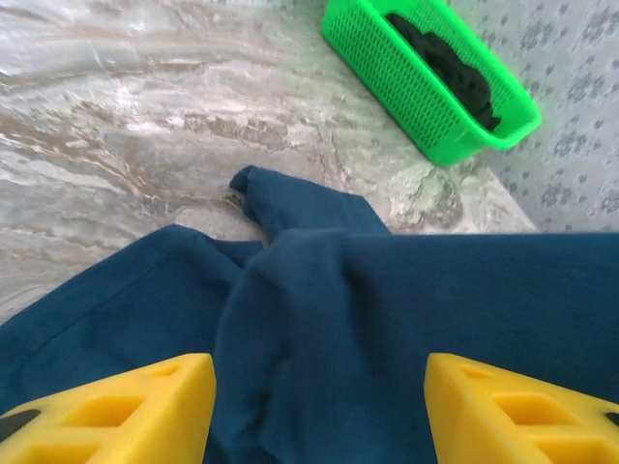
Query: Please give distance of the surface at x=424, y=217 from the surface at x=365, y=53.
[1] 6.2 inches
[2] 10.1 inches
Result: 2
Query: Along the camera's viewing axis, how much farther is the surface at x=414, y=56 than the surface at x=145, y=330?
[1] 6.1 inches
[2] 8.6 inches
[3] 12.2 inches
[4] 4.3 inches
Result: 2
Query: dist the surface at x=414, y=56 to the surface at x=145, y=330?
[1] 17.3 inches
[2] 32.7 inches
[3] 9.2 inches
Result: 1
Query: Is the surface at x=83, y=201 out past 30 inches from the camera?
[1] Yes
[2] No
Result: 2
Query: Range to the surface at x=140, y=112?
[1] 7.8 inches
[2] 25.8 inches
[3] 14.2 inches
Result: 3
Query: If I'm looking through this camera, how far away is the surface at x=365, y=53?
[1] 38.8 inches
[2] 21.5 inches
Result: 2
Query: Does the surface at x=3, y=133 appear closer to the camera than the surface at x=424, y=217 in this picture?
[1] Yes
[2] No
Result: 1
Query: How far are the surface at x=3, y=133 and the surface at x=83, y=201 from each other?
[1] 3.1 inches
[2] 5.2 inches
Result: 1
